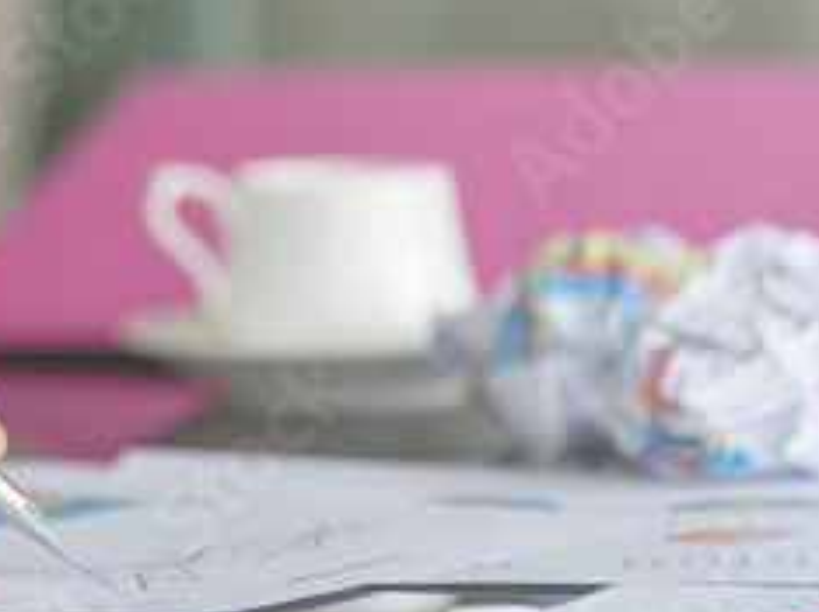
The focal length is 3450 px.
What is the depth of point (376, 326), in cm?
116.7
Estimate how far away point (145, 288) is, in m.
1.32
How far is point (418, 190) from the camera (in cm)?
117.3
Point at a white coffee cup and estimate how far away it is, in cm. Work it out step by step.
Pixel: (320, 250)
Edges: (148, 225), (470, 271)
Apparent size = √((470 - 148)² + (271 - 225)²) = 325 px
Real size ≈ 11.1 cm
Distance = focal length · real size / apparent size = 3450 · 11.1 / 325 = 117.8 cm
